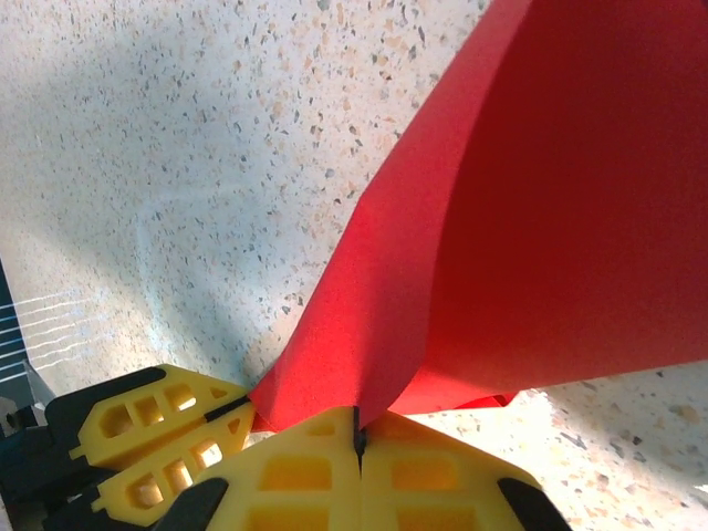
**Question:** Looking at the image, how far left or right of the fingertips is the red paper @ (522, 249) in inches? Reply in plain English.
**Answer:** Measured sideways from the fingers, the position of the red paper is 0.9 inches right.

